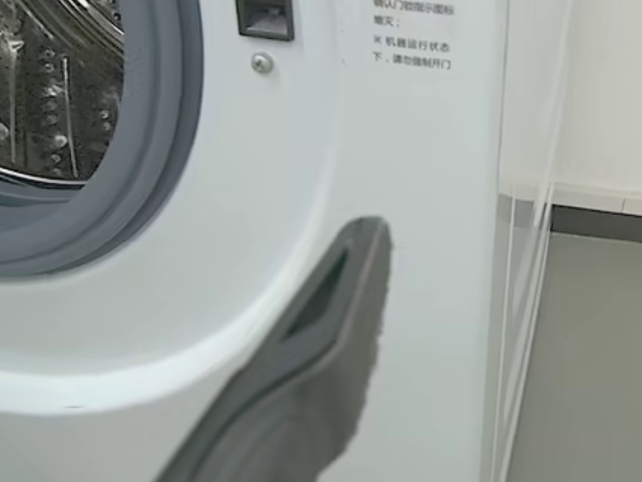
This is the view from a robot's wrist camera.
Question: between the spot at (6, 369) and the spot at (307, 444) which is further from camera
Answer: spot at (6, 369)

Question: camera to the spot at (266, 77) longer than camera to the spot at (14, 37)? Yes or no?
Answer: no

Question: With the spot at (278, 191) as zero, what's the depth of the spot at (180, 304), in millimeters?
Answer: 67

Question: What's the camera's distance to the spot at (416, 212), in millimeters?
Answer: 312

Question: If I drew a straight line from the spot at (266, 77) to the spot at (14, 37), how long would it be, in millimeters?
Answer: 521

Question: Distance, the spot at (6, 369) to the spot at (278, 191), in millimeters?
Answer: 238

